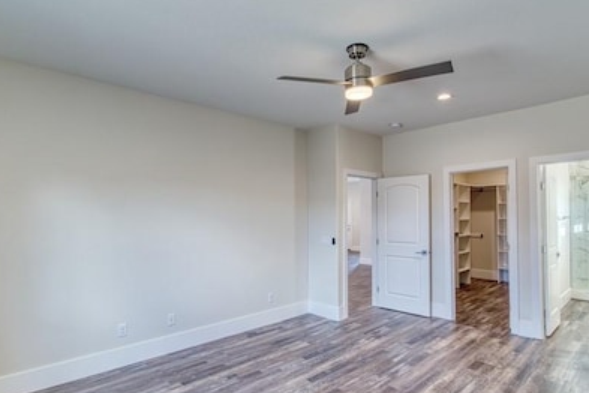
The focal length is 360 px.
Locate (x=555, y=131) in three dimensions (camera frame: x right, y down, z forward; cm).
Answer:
(301, -73, 422)

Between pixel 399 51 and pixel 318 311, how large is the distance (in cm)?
369

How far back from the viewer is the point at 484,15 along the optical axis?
2.40 m

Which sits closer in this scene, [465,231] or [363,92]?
[363,92]

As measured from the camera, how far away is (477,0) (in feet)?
7.33

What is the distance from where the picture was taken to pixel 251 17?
7.94 feet

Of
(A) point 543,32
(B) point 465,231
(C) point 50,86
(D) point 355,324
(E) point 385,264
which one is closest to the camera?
(A) point 543,32

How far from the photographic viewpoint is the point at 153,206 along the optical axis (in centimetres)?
386

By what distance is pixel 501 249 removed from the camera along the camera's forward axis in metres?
7.75

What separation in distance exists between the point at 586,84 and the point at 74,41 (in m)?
4.64

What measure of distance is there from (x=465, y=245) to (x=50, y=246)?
7162 mm

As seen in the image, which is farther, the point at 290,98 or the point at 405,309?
the point at 405,309

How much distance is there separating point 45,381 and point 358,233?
1017 centimetres

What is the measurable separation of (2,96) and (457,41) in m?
3.65

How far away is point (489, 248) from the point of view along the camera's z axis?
7871mm

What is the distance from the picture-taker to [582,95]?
3998 millimetres

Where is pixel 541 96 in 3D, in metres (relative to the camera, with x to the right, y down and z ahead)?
(2.71, -1.07, 4.03)

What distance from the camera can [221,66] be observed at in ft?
10.4

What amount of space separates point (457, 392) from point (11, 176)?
4178mm

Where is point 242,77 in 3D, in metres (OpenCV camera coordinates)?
(-0.48, -1.09, 3.42)

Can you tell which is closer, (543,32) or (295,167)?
(543,32)

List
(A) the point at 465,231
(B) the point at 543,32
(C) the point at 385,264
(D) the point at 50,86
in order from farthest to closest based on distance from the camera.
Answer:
(A) the point at 465,231 > (C) the point at 385,264 > (D) the point at 50,86 > (B) the point at 543,32

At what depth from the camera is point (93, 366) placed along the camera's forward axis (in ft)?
10.9
